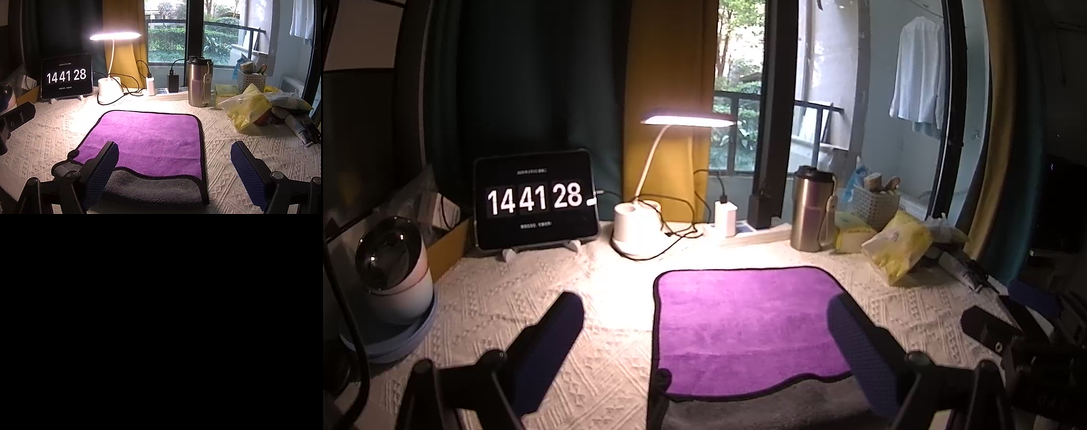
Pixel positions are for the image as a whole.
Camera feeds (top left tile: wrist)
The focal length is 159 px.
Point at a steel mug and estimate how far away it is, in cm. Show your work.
Position in the image: (200, 84)
Edge pixels: (187, 81), (211, 82)
Span in pixels = √((211 - 187)² + (82 - 81)²) = 24 px
Physical span ≈ 8.2 cm
Depth = focal length × physical span / span in pixels = 159 × 8.2 / 24 = 54.3 cm
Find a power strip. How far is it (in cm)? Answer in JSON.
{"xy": [169, 94], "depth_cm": 58.0}
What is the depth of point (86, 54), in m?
0.58
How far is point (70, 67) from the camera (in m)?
0.56
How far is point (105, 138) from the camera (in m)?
0.36
